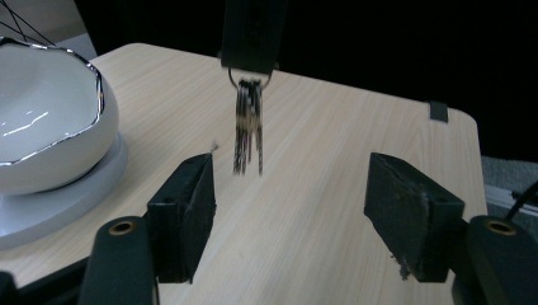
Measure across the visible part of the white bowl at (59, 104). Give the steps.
Actual span ≈ 12.2 cm
Opposite edges: (59, 47), (59, 186)
Span in the image = 186 - 47 = 139 px
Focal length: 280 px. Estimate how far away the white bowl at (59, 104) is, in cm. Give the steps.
Distance from the camera = focal length × actual span / span in the image = 280 × 12.2 / 139 = 24.6 cm
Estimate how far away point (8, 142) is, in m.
0.24
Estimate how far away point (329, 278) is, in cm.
19.6
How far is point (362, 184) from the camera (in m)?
0.26
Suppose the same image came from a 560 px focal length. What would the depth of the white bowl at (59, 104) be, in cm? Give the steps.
Distance from the camera = focal length × actual span / span in the image = 560 × 12.2 / 139 = 49.2 cm
